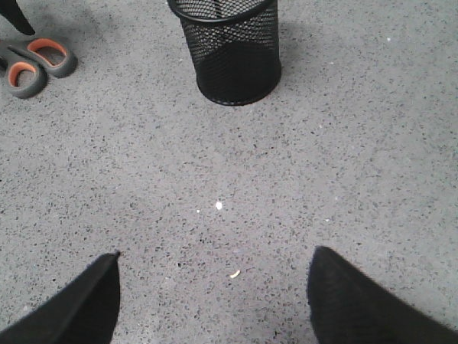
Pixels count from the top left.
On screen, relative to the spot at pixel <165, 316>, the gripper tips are higher.
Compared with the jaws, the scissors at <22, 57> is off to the left.
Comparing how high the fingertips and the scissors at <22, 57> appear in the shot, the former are lower.
